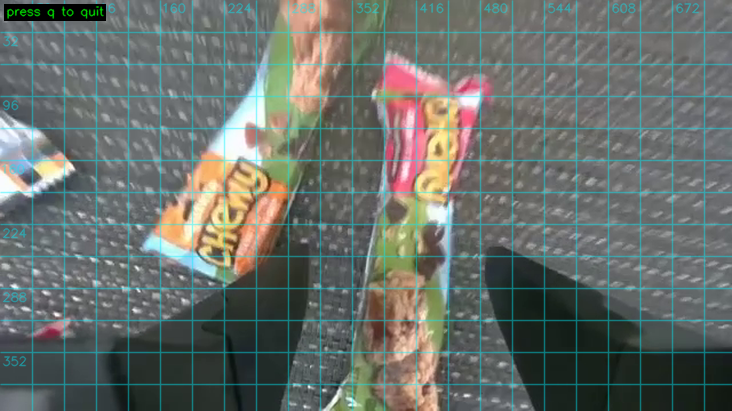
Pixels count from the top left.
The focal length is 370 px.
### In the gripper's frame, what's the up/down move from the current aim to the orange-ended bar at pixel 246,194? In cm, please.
Offset is 2.0 centimeters up.

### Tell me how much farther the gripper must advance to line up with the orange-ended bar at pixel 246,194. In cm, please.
Roughly 0.9 centimeters ahead of the tips.

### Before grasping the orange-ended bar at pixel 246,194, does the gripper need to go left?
yes

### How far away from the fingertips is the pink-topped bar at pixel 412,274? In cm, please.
The gap is 0.5 centimeters.

